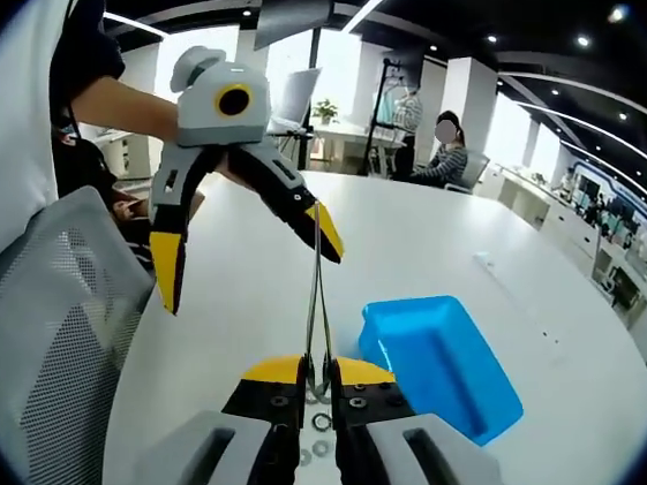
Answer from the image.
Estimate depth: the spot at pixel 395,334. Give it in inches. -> Approximately 9.9 in.
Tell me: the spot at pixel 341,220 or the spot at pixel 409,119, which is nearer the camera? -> The spot at pixel 341,220.
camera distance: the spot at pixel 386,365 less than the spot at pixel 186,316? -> Yes.
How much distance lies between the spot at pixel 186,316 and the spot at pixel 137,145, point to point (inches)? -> Approximately 131.2 in.
